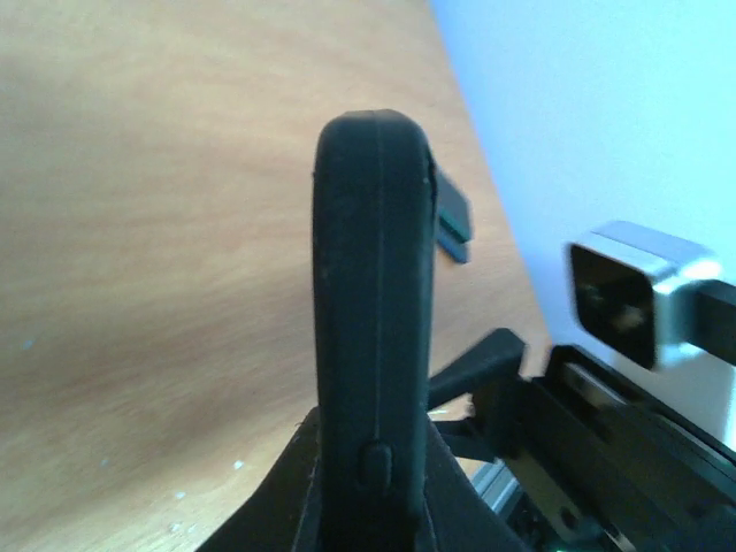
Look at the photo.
<question>How far from the camera would you say the spot at pixel x=147, y=152 is?</question>
<answer>26.2cm.</answer>
<question>So how far away from us is the spot at pixel x=460, y=196 in this picture?</question>
<answer>55.5cm.</answer>
<question>Can you see whether the spot at pixel x=713, y=336 or the spot at pixel x=575, y=64 is farther from the camera?</question>
<answer>The spot at pixel x=575, y=64.</answer>
<question>please estimate depth for the spot at pixel x=83, y=102</question>
<answer>24.1cm.</answer>
